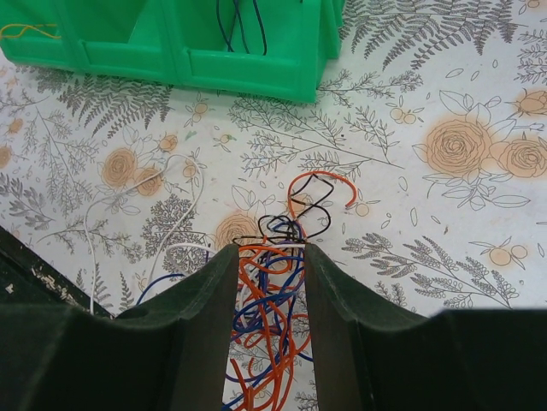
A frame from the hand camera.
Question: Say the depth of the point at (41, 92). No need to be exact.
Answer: Approximately 386 millimetres.

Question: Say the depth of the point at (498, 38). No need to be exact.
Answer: Approximately 238 millimetres.

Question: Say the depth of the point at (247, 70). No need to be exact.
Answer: Approximately 252 millimetres.

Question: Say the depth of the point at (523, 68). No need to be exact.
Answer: Approximately 229 millimetres.

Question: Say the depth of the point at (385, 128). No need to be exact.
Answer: Approximately 249 millimetres.

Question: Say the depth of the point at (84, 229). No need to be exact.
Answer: Approximately 318 millimetres.

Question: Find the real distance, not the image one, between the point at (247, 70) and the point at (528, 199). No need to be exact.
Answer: Approximately 210 millimetres.

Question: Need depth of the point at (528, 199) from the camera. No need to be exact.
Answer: Approximately 209 millimetres.

